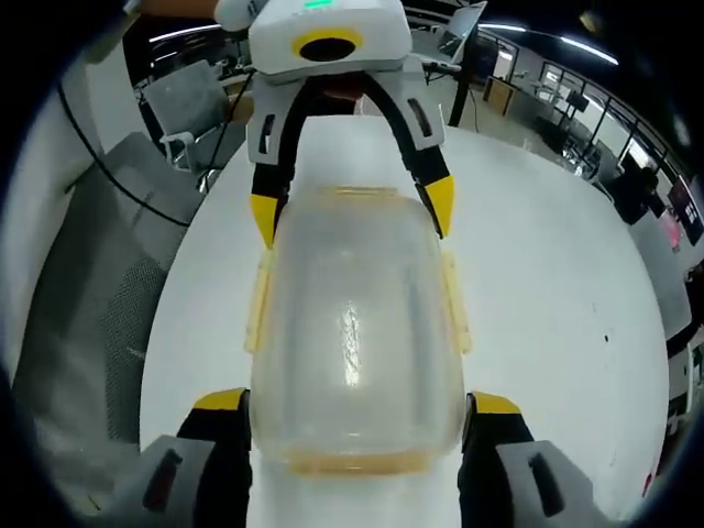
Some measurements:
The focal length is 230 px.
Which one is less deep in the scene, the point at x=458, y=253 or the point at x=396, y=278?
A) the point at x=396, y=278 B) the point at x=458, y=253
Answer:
A
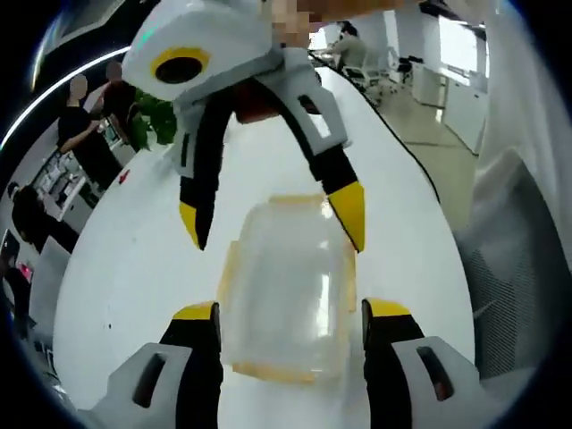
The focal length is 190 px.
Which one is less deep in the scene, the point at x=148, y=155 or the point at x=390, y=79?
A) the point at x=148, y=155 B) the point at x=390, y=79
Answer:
A
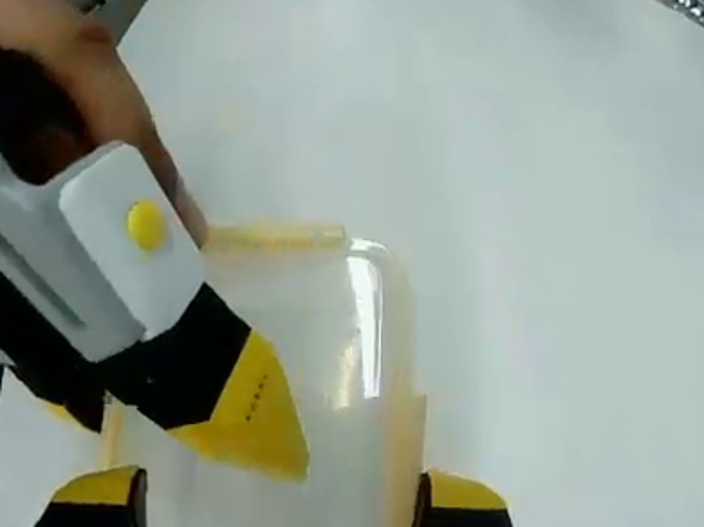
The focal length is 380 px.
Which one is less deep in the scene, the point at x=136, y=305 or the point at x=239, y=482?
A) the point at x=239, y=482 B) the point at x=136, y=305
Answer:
B
